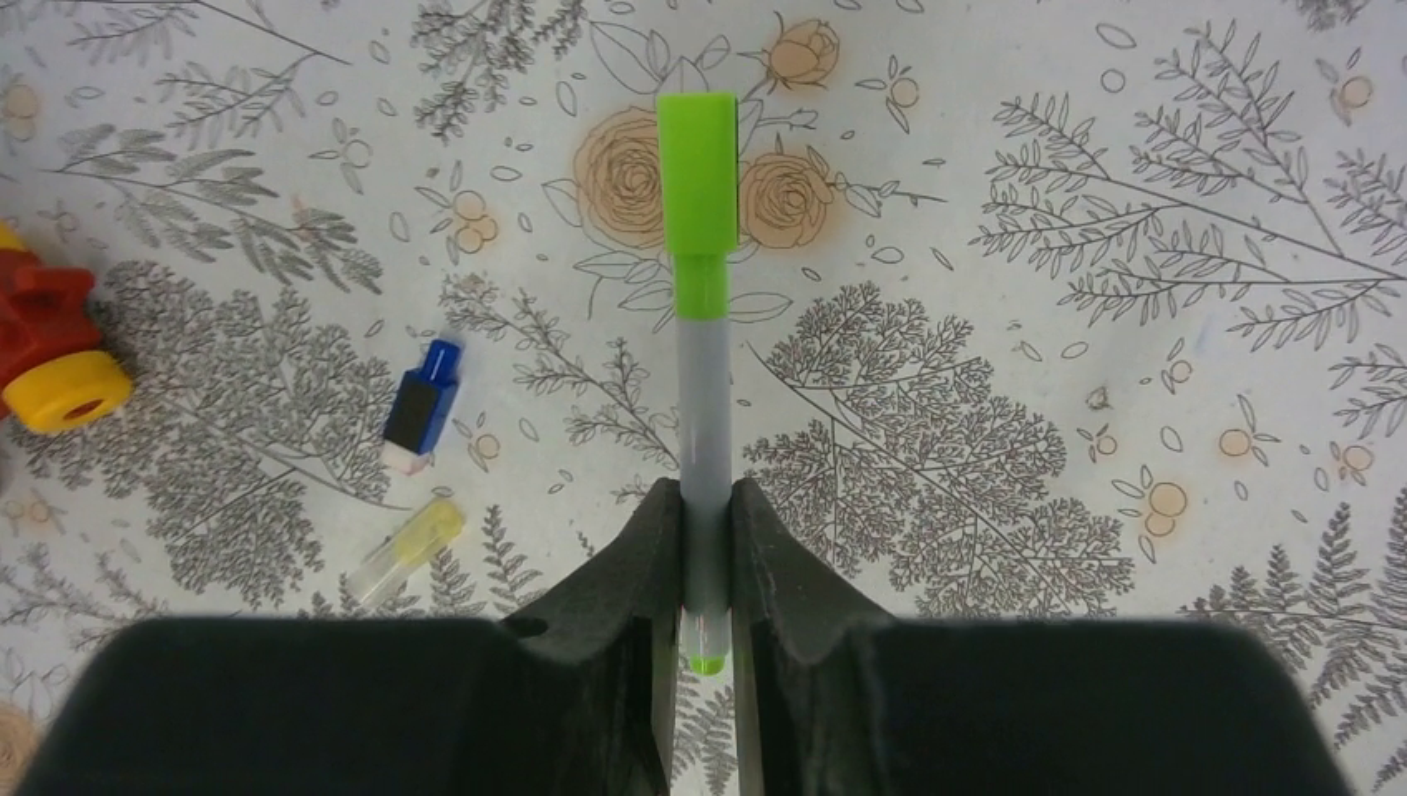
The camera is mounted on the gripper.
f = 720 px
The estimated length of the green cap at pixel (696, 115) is 0.034 meters.
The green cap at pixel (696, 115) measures 0.011 meters across.
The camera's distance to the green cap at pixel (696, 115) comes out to 0.105 meters.
